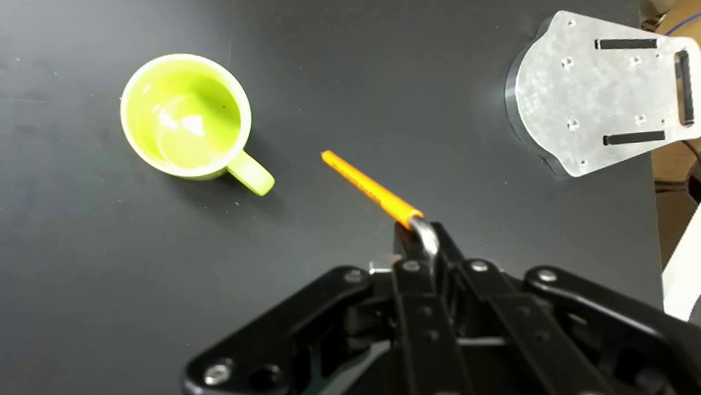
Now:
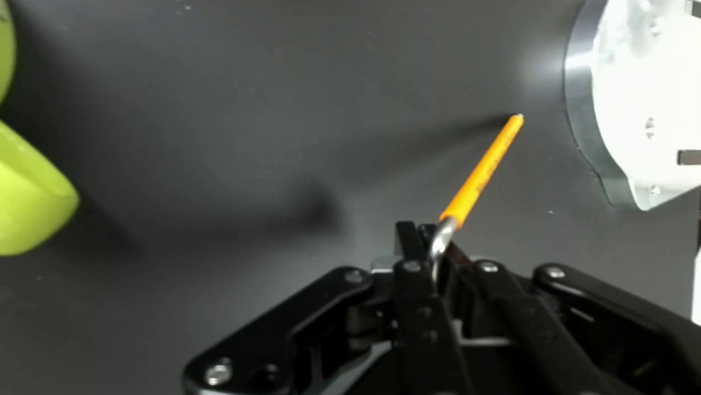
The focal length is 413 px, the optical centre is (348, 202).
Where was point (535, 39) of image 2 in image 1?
[480, 85]
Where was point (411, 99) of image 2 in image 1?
[404, 129]
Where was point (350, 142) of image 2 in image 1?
[374, 153]
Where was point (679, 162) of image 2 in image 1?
[605, 143]
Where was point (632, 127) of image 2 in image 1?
[556, 126]
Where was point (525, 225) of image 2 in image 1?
[487, 190]
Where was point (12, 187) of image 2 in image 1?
[266, 172]
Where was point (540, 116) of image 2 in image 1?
[491, 128]
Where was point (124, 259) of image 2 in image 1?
[282, 208]
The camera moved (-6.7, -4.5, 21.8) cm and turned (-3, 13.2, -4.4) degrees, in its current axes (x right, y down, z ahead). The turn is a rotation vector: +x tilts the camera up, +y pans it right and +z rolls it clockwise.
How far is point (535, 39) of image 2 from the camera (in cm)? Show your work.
Match in image 1: (480, 85)
Lens distortion: small
With the camera's turn undone = (480, 85) rotated by (3, -13.2, 4.4) degrees = (391, 74)
Shift in x = 391 - 535 = -144 px
Pixels from centre = 391 - 348 = 43 px
Depth = (focal length · move right - pixels from centre · move ahead) / shift = (413 · (-6.7) - 43 · 21.8) / (-144) = (-2767.1 - 937.4) / (-144) = -3704.5 / (-144) = 25.7 cm
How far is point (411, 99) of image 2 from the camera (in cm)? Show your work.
Match in image 1: (404, 129)
Lens distortion: small
With the camera's turn undone = (404, 129) rotated by (3, -13.2, 4.4) degrees = (315, 108)
Shift in x = 315 - 411 = -96 px
Pixels from centre = 315 - 348 = -33 px
Depth = (focal length · move right - pixels from centre · move ahead) / shift = (413 · (-6.7) - (-33) · 21.8) / (-96) = (-2767.1 - (-719.4)) / (-96) = -2047.7 / (-96) = 21.3 cm
